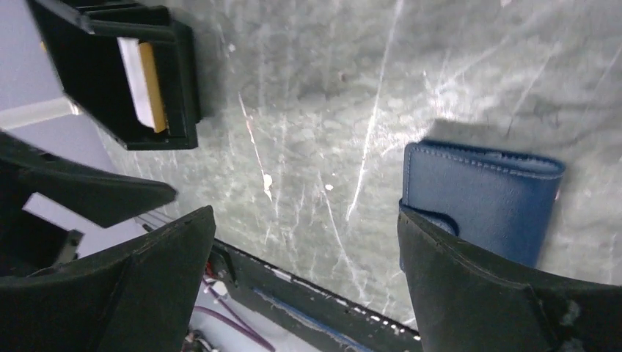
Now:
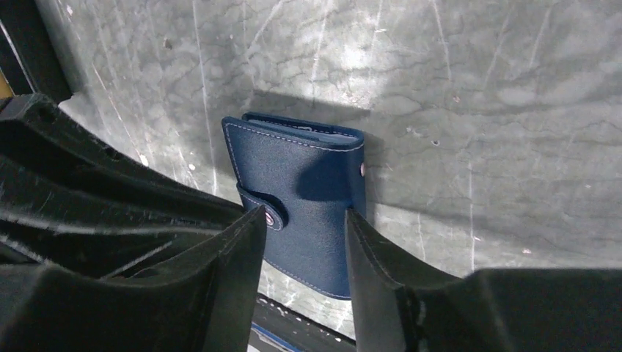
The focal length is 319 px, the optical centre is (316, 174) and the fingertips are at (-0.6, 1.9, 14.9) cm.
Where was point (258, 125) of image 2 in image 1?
[448, 151]
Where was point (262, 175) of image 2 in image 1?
[437, 196]
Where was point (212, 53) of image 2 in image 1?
[395, 87]
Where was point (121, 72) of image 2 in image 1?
[272, 100]
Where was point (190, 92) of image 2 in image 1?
[354, 120]
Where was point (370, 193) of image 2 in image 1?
[555, 216]
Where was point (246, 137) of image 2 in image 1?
[431, 161]
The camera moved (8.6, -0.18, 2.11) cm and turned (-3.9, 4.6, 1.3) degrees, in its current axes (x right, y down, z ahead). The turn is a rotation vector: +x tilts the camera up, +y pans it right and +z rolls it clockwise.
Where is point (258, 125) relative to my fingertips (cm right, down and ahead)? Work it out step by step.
Match in image 1: (448, 151)
Lens distortion: small
Corrected for the turn = (448, 151) rotated by (3.9, -4.6, -1.3) degrees = (419, 127)
Shift in x = 419 - 258 = 161 px
Pixels from centre = 419 - 316 = 103 px
Depth = (focal length * move right - pixels from centre * move ahead) / shift = (319 * 8.6 - 103 * 2.11) / 161 = (2743.4 - 217.33) / 161 = 2526.07 / 161 = 15.7 cm
Right of the camera = (x - centre x) * depth / focal length = (258 - 316) * 15.7 / 319 = -2.9 cm
Down from the camera = (y - centre y) * depth / focal length = (125 - 174) * 15.7 / 319 = -2.4 cm
From the fingertips = (right, down, depth) - fingertips = (-2.9, -2.4, 15.7) - (-0.6, 1.9, 14.9) = (-2.3, -4.3, 0.8) cm
If I closed now, would that point be between the fingertips? no
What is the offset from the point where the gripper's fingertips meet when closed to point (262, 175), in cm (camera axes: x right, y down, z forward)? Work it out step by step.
Match in image 1: (437, 196)
Lens distortion: small
Corrected for the turn = (437, 196) rotated by (3.9, -4.6, -1.3) degrees = (408, 172)
Shift in x = 408 - 262 = 146 px
Pixels from centre = 408 - 316 = 92 px
Depth = (focal length * move right - pixels from centre * move ahead) / shift = (319 * 8.6 - 92 * 2.11) / 146 = (2743.4 - 194.12) / 146 = 2549.28 / 146 = 17.5 cm
Right of the camera = (x - centre x) * depth / focal length = (262 - 316) * 17.5 / 319 = -3.0 cm
Down from the camera = (y - centre y) * depth / focal length = (175 - 174) * 17.5 / 319 = 0.1 cm
From the fingertips = (right, down, depth) - fingertips = (-3.0, 0.1, 17.5) - (-0.6, 1.9, 14.9) = (-2.4, -1.8, 2.6) cm
If I closed now, would that point be between the fingertips? no
